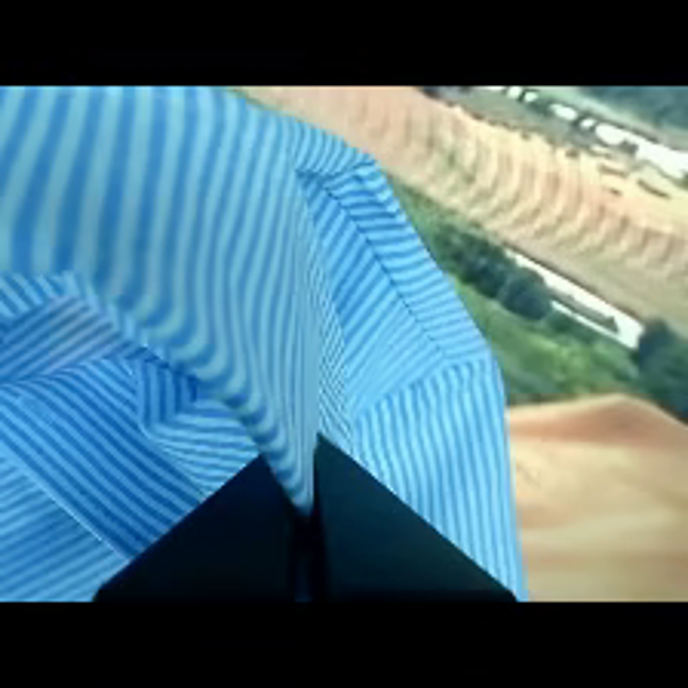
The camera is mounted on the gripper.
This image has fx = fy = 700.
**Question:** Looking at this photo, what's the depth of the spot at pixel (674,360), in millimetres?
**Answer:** 233 mm

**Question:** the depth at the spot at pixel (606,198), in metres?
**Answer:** 0.223 m

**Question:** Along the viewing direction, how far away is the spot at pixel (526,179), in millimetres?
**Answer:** 225 mm

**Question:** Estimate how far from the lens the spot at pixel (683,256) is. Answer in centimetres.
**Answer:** 22.4 cm

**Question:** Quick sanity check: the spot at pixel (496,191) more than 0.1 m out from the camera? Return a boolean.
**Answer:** true

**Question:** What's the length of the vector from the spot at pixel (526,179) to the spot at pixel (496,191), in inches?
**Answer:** 0.4 in

